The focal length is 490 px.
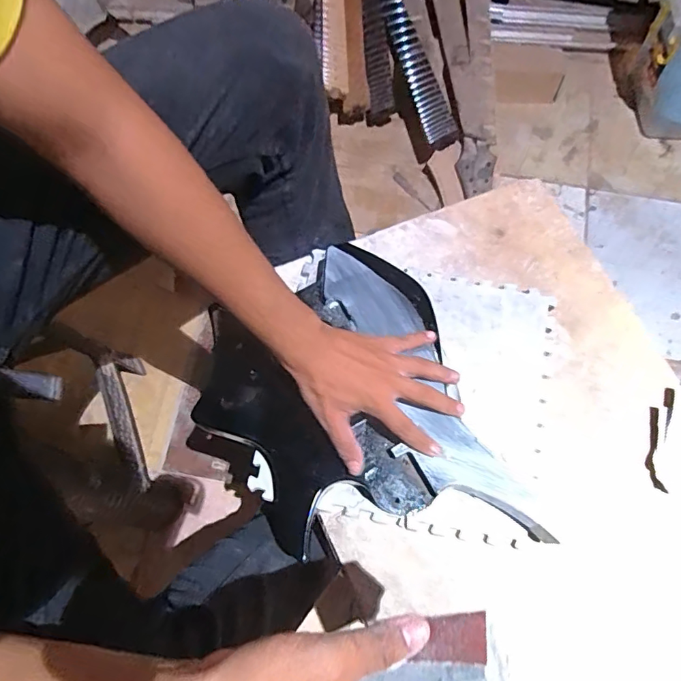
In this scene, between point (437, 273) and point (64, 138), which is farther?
point (437, 273)

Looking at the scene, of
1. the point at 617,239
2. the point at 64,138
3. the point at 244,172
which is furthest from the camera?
the point at 617,239

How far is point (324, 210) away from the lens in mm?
607

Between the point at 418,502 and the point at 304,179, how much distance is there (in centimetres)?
36.6

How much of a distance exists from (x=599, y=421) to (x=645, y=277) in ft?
2.242

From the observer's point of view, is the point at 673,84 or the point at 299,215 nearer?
the point at 299,215

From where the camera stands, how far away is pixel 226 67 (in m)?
0.455

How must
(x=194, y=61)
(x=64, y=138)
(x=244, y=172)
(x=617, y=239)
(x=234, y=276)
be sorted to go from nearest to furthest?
1. (x=64, y=138)
2. (x=234, y=276)
3. (x=194, y=61)
4. (x=244, y=172)
5. (x=617, y=239)

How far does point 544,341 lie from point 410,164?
71.7cm

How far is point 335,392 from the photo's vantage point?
0.466 m

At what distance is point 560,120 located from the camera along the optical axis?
1.241m

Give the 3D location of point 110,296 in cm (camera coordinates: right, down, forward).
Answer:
(-47.0, -8.2, 106.8)

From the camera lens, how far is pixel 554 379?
564mm

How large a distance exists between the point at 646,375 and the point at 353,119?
2.969 feet

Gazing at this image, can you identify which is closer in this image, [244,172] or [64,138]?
[64,138]

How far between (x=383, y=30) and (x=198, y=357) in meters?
0.855

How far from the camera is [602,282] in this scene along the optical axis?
61.5 centimetres

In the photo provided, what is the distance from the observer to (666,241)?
3.593ft

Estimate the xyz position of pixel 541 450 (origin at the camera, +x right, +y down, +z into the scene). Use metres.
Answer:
(0.226, 0.124, 0.529)

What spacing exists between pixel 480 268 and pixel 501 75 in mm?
826

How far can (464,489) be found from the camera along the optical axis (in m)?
0.509

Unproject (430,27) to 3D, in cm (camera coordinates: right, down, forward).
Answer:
(21.4, -70.9, 124.5)

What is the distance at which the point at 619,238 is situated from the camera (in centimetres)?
110.8
